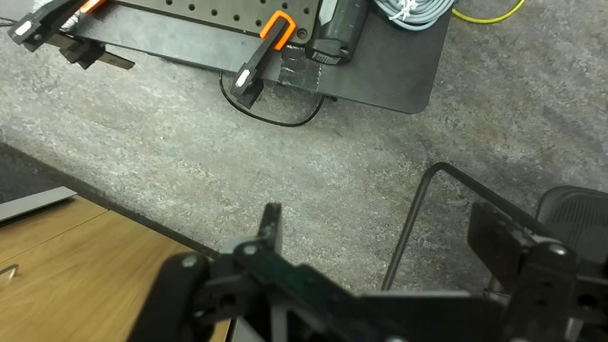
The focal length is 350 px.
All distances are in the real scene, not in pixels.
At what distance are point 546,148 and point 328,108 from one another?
792 millimetres

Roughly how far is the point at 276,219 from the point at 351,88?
329 mm

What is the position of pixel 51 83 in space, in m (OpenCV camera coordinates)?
(-0.812, -0.282, 1.115)

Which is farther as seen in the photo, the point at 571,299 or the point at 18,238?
the point at 18,238

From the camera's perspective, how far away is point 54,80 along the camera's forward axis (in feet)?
3.65

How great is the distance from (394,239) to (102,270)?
2.976ft

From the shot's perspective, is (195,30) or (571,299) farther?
(195,30)

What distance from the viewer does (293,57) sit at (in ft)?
1.39

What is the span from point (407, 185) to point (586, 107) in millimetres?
685

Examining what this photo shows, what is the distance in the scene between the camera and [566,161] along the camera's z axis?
4.100 feet

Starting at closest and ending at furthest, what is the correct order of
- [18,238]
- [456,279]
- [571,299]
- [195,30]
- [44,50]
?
[571,299] → [195,30] → [18,238] → [44,50] → [456,279]

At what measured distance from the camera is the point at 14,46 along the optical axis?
109.4 cm

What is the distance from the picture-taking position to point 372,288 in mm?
1274

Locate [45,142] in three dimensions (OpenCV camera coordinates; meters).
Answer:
(-0.851, -0.096, 1.146)

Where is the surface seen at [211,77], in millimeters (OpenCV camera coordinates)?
(-307, -306, 1136)

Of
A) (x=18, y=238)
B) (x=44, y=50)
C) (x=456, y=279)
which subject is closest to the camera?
(x=18, y=238)

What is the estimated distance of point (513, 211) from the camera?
0.77 metres

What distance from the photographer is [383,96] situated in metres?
0.44

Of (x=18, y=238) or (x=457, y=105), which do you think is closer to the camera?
(x=18, y=238)

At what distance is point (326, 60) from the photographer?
41.0cm

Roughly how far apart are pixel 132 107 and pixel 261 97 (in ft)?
1.39

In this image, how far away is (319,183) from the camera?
1.21 meters

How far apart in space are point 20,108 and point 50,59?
18.9cm
